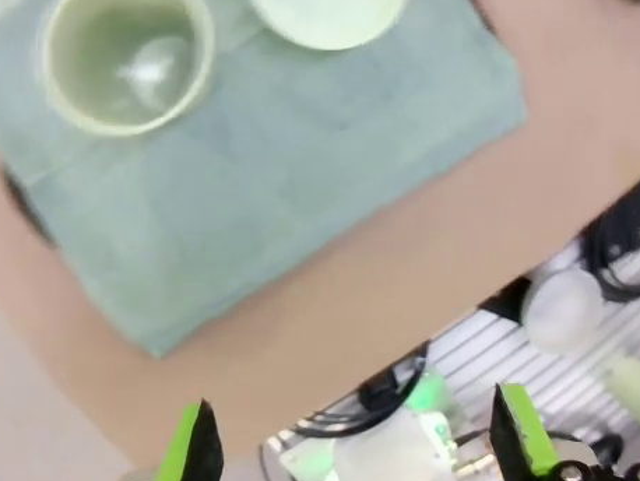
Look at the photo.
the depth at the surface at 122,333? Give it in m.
0.405 m
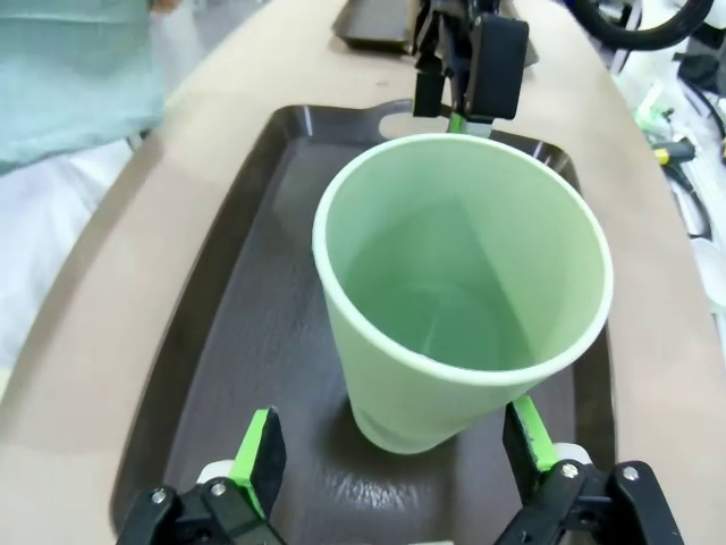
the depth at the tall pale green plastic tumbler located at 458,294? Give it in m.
0.159 m
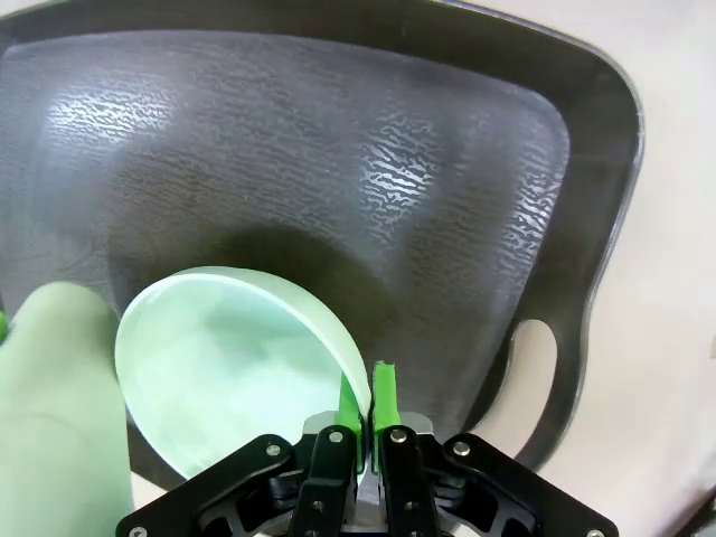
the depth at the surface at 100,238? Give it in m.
0.193 m
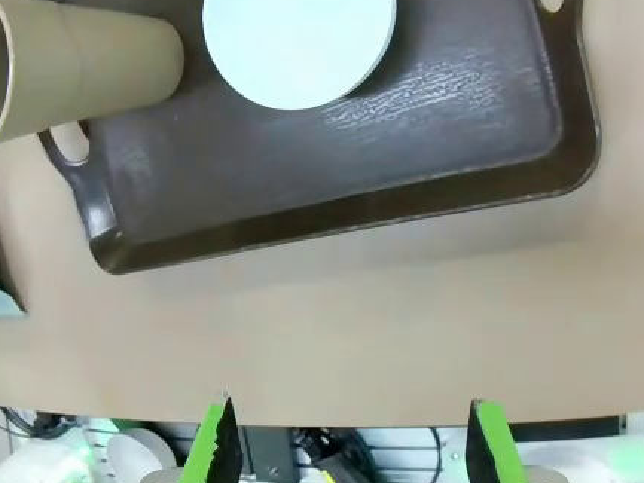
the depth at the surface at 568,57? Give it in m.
0.268 m
